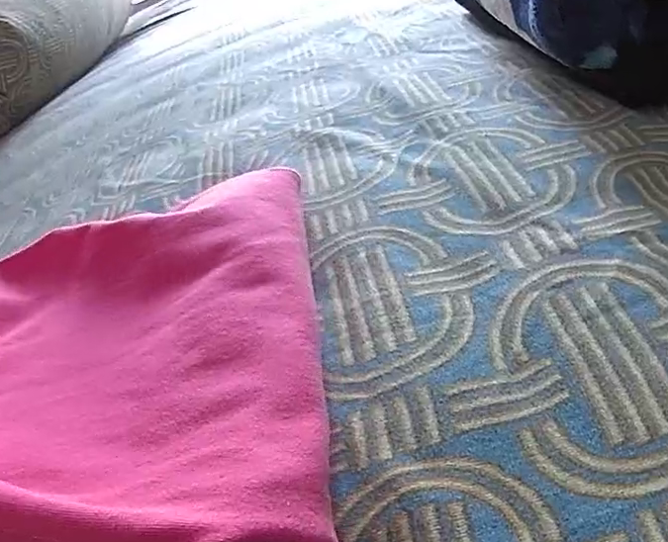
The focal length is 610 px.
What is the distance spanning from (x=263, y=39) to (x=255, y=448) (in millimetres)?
534

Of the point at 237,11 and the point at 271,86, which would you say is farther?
the point at 237,11

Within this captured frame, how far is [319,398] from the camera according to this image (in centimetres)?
16.3

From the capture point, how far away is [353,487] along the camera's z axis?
0.501ft

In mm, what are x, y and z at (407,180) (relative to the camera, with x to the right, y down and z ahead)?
(32, -41, 272)

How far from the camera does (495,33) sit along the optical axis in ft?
1.359

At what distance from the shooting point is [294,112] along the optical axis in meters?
0.387

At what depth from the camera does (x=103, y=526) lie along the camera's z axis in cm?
12.5

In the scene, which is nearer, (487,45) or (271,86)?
(487,45)

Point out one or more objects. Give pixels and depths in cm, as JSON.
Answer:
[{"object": "pants", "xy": [73, 392], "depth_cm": 18.4}]

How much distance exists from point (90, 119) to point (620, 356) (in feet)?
1.904

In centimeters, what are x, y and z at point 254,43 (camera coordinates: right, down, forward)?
(-7.9, -23.7, 59.3)

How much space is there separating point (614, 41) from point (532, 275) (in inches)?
5.87

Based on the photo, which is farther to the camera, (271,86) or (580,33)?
(271,86)

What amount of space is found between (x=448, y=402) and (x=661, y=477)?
0.062 meters

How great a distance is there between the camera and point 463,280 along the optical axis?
20.6cm

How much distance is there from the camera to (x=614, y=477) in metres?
0.131

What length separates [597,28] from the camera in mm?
257
